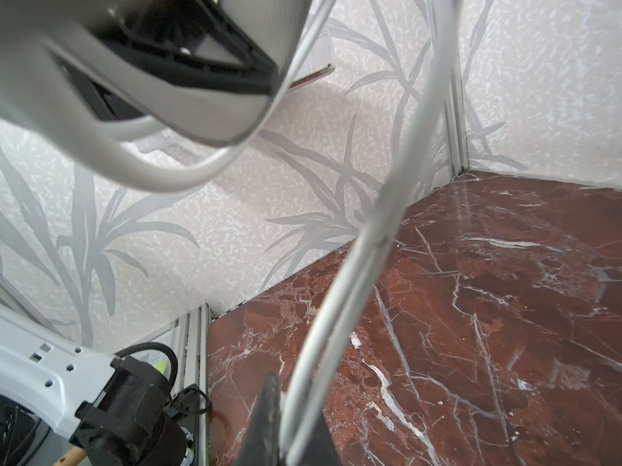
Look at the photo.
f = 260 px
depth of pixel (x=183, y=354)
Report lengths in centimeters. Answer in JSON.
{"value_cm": 49}

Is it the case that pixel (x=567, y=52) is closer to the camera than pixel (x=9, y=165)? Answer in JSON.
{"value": false}

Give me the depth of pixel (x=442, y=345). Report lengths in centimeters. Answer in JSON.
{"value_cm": 34}

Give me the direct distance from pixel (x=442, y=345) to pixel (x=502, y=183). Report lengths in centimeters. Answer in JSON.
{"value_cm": 40}

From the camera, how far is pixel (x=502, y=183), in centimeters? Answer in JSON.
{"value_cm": 59}

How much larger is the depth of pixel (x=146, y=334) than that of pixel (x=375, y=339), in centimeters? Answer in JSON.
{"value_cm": 20}

